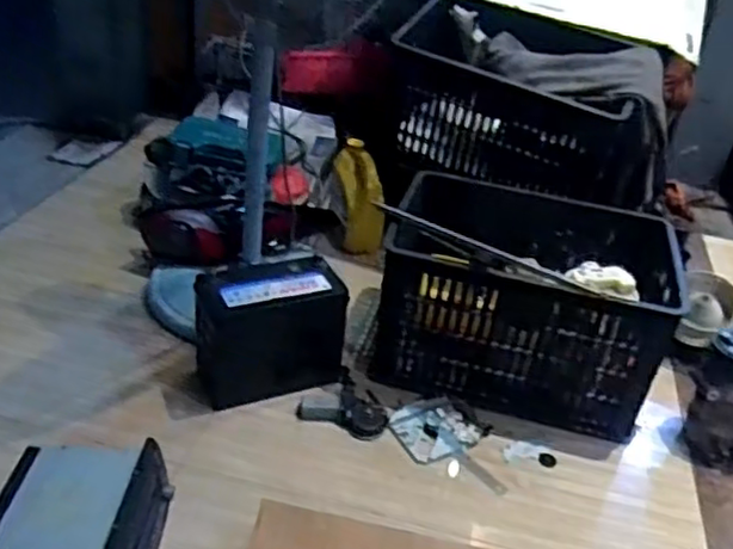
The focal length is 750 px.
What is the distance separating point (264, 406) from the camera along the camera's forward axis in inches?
51.41

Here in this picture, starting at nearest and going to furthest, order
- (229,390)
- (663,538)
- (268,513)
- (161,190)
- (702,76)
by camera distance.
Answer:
(268,513), (663,538), (229,390), (161,190), (702,76)

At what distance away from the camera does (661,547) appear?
1149mm

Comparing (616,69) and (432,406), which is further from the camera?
(616,69)

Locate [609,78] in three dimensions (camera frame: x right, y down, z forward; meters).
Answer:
(0.501, -0.405, 1.543)

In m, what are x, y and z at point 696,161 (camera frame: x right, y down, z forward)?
(1.026, -0.351, 2.327)

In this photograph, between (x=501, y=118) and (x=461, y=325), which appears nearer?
(x=461, y=325)

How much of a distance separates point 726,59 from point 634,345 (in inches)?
53.15

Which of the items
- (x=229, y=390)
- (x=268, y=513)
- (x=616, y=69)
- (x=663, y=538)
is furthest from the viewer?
(x=616, y=69)

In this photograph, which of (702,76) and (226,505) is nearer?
(226,505)

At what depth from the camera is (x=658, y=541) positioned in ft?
3.817

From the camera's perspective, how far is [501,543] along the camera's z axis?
112.0 cm

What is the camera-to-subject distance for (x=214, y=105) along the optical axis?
2129 millimetres

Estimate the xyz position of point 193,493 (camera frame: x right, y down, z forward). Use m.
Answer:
(-0.255, 0.323, 1.105)

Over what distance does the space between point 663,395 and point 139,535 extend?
3.328ft

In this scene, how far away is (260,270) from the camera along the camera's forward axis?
62.57 inches

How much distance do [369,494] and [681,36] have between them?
4.307 ft

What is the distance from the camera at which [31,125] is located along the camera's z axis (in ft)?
7.867

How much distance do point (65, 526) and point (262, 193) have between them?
2.594 feet

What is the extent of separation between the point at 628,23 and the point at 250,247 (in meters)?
1.043

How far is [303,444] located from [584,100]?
2.844ft

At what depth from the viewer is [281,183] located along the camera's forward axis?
5.260 feet

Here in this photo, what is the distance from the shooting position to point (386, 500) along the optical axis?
3.746 ft
